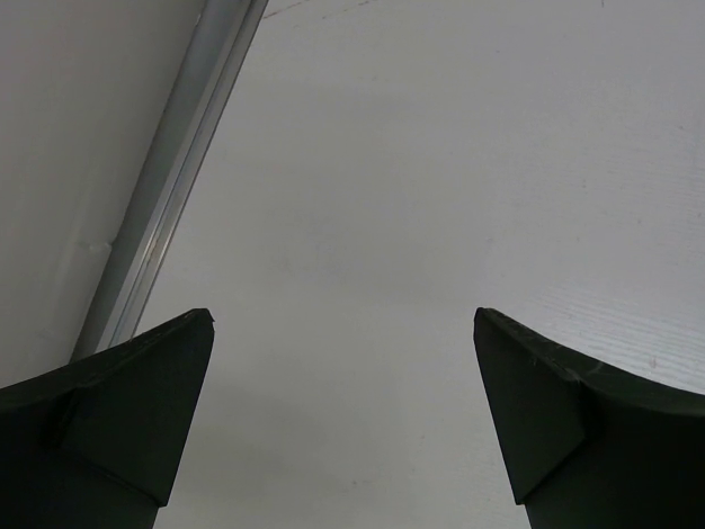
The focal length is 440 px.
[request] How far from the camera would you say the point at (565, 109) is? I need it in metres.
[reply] 0.344 metres
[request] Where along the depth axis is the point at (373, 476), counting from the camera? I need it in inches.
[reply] 11.6 inches
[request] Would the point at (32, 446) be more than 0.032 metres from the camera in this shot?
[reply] yes
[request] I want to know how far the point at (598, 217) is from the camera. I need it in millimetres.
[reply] 316 millimetres
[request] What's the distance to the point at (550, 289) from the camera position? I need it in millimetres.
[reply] 308 millimetres
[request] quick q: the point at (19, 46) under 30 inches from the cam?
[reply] yes
